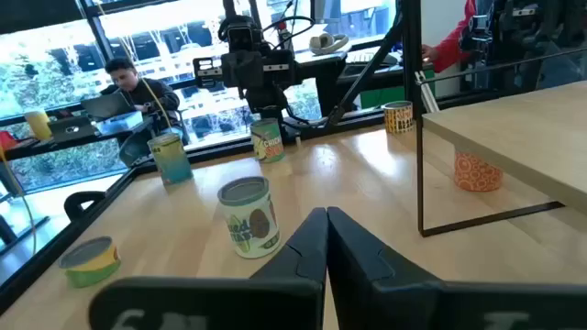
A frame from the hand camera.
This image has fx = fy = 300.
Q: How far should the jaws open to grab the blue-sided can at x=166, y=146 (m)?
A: Close to 0.060 m.
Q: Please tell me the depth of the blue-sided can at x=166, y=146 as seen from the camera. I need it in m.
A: Roughly 0.625 m from the viewpoint.
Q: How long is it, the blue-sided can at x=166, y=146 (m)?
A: Estimated 0.107 m.
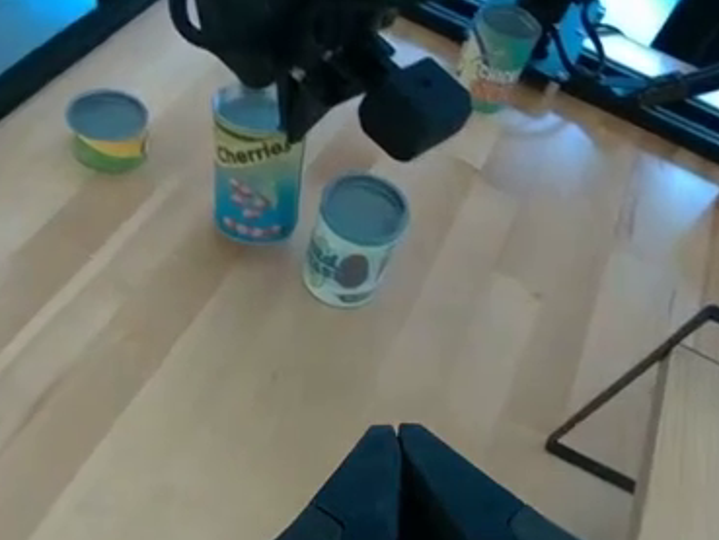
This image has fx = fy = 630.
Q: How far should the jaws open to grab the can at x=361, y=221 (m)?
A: Close to 0.056 m.
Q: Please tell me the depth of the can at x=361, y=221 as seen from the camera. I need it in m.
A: Roughly 0.450 m from the viewpoint.
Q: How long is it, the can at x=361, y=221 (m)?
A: Estimated 0.099 m.
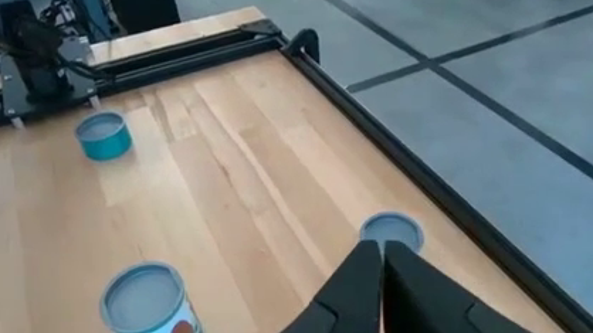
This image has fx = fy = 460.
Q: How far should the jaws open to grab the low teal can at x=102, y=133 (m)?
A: Close to 0.061 m.
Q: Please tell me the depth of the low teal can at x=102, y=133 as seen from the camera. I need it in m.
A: Roughly 0.607 m from the viewpoint.
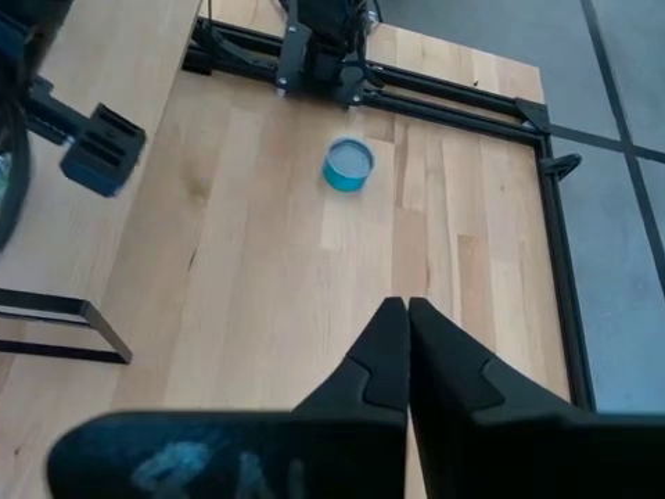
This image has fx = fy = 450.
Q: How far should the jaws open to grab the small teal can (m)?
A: Close to 0.058 m.
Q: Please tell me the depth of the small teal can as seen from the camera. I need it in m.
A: Roughly 0.585 m from the viewpoint.
